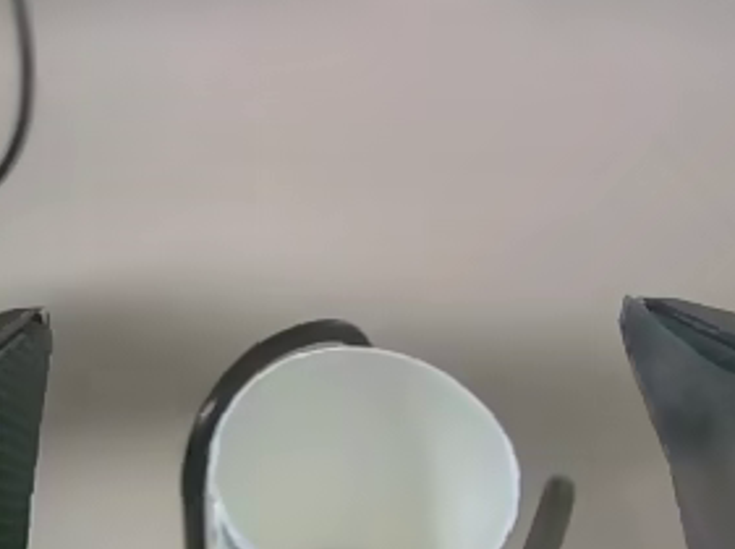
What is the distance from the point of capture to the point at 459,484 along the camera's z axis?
26.2 centimetres

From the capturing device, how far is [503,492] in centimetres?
24.2

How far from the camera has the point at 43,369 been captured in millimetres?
97

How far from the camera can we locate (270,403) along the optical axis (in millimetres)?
256

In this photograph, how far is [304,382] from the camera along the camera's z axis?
25.9 centimetres

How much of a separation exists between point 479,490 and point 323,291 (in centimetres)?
19.5

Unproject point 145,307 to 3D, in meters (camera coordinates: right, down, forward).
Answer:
(-0.092, 0.014, 0.421)

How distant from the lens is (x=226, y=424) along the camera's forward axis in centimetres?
24.2

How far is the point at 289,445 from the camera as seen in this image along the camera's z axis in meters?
0.267

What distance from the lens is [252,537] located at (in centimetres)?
26.9

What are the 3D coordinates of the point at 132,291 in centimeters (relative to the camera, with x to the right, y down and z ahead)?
(-9.9, 0.7, 42.7)

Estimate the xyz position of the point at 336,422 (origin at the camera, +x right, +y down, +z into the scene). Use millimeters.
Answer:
(-9, 38, 269)

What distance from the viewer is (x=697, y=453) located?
0.092m
